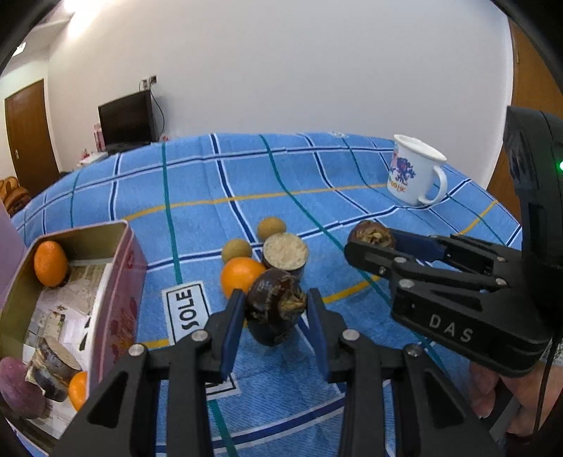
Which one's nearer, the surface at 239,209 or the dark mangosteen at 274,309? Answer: the dark mangosteen at 274,309
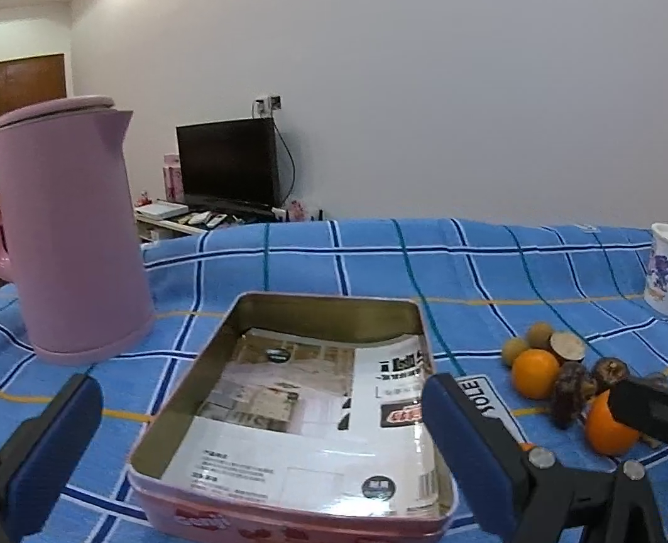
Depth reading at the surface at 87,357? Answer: roughly 279mm
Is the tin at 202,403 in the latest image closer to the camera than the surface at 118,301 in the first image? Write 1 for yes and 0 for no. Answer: 0
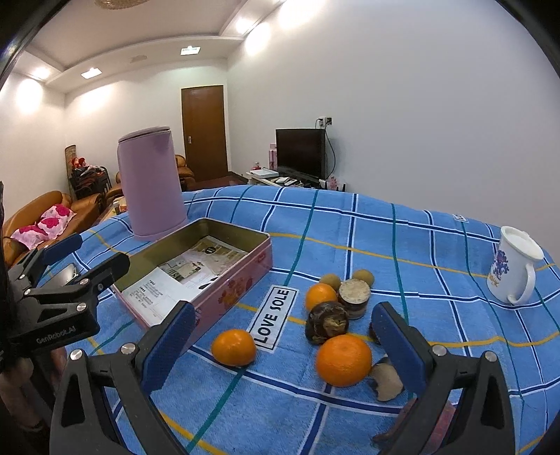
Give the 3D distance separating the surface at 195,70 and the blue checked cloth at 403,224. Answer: roughly 4773mm
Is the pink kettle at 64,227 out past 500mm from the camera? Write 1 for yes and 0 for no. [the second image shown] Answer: 0
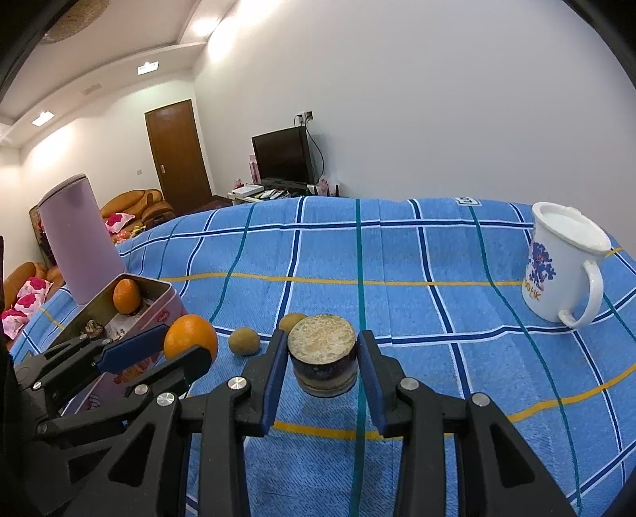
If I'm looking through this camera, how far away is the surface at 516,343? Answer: roughly 146mm
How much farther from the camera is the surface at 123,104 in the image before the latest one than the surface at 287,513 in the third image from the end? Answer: 2483mm
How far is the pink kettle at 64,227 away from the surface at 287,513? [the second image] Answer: roughly 263mm
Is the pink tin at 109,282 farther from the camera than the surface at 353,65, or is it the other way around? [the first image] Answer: the surface at 353,65
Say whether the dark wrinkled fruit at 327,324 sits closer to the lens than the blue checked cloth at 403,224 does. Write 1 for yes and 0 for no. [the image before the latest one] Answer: 1
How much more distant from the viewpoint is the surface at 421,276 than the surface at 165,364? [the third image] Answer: roughly 200mm
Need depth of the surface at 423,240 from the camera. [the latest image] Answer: roughly 265mm
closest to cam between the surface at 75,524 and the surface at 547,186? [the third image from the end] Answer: the surface at 75,524
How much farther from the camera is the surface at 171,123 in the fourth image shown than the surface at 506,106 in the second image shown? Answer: 1756mm
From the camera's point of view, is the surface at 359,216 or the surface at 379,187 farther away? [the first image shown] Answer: the surface at 379,187
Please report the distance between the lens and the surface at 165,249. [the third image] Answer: roughly 303mm
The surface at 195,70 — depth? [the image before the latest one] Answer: roughly 3045mm
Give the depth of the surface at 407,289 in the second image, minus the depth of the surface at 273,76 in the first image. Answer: -592mm
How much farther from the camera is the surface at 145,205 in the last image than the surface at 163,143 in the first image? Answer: 2561mm
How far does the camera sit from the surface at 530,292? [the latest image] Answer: roughly 181mm
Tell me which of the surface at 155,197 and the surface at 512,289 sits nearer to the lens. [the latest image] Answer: the surface at 512,289
